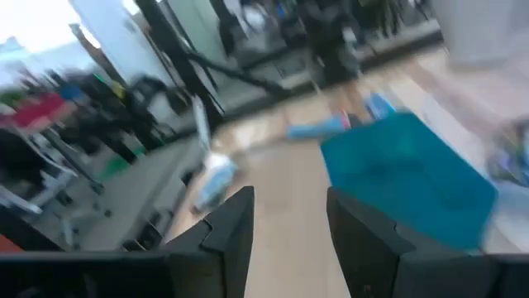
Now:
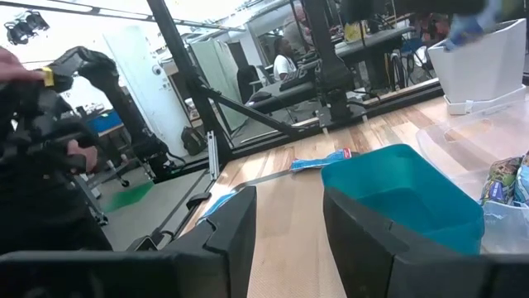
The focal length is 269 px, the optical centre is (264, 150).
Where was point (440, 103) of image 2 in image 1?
[440, 53]
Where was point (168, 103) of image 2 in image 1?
[146, 60]
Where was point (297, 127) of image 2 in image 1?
[289, 89]
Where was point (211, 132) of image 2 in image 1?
[195, 96]
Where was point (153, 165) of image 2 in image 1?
[139, 133]
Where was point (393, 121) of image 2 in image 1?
[390, 75]
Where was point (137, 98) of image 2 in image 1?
[112, 55]
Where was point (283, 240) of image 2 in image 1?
[283, 215]
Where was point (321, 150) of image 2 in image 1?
[316, 112]
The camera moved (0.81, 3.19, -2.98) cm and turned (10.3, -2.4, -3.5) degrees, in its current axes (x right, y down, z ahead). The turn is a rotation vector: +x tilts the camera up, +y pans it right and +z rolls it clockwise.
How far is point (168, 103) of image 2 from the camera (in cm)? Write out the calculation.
Match in image 1: (146, 60)
Lens distortion: small
With the camera's turn undone = (146, 60) rotated by (-10.3, 2.4, 3.5) degrees = (168, 106)
Disparity in y = 106 - 103 = 3 px, too small to triangulate
Estimated depth: about 362.8 cm
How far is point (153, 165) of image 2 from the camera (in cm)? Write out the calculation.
Match in image 1: (139, 133)
Lens distortion: small
With the camera's turn undone = (139, 133) rotated by (-10.3, 2.4, 3.5) degrees = (152, 174)
Disparity in y = 174 - 165 = 9 px, too small to triangulate
Estimated depth: about 88.4 cm
